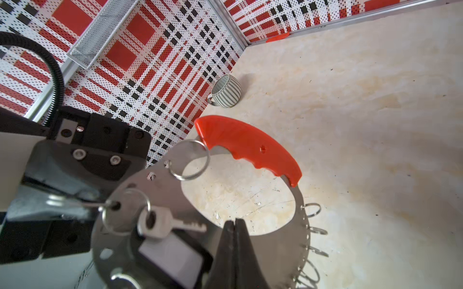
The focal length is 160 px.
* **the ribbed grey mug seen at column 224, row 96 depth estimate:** 53.2 cm
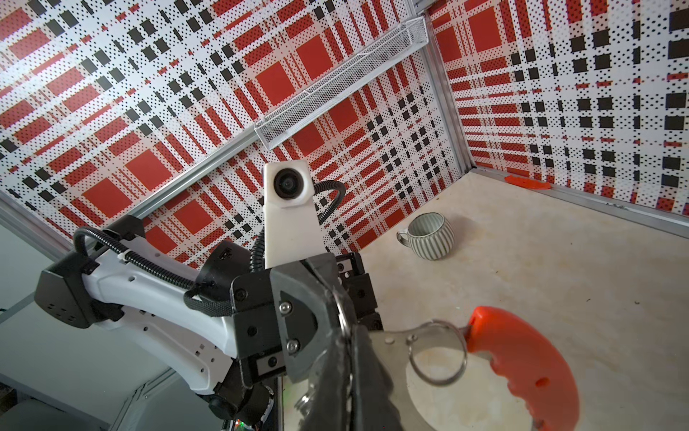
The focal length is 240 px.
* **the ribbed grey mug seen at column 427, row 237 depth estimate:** 52.0 cm
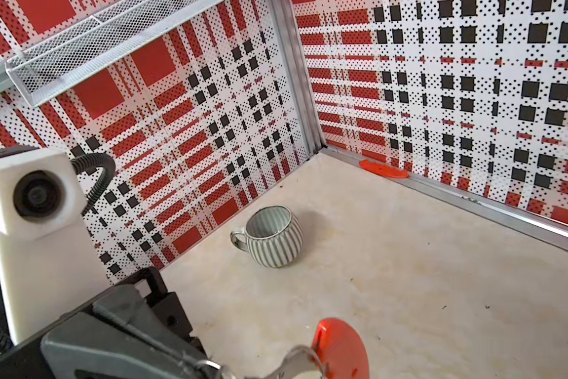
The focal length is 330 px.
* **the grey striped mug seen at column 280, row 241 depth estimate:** 55.2 cm
